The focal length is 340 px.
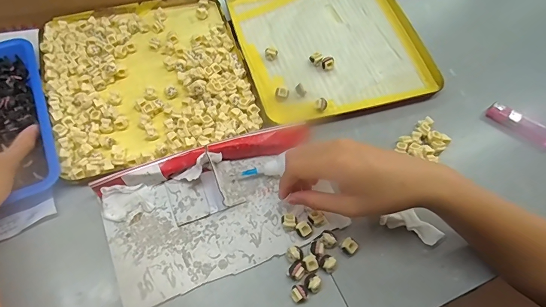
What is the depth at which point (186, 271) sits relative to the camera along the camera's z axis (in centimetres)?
32.6

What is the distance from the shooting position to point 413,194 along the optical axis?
29.7cm

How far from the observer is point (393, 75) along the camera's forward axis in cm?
47.2

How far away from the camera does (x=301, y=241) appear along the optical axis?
1.161 ft

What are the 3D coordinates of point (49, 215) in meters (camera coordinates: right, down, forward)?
(-0.226, 0.063, 0.328)

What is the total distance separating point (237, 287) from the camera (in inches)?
12.91

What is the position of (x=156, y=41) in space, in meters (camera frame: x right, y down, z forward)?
(-0.154, -0.147, 0.442)

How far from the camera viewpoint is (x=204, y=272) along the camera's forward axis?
0.33 metres

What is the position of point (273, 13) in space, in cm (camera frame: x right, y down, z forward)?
(-0.1, -19.9, 49.6)

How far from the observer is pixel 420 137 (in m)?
0.42

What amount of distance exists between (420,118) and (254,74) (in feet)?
0.70

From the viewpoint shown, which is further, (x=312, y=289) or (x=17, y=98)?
(x=17, y=98)

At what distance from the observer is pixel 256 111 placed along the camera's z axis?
406 millimetres

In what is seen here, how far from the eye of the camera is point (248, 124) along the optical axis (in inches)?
15.80

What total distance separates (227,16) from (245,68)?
9.3cm

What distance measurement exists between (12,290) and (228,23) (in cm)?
39.1

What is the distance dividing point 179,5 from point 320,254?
0.38 m

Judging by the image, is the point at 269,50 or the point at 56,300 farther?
the point at 269,50

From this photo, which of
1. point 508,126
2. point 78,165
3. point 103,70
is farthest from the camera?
point 508,126

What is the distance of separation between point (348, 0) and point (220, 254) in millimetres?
407

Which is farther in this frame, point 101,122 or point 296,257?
point 101,122

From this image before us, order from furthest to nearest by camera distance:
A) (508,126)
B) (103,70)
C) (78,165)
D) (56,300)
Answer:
(508,126)
(103,70)
(78,165)
(56,300)

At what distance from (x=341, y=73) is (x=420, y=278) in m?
0.26
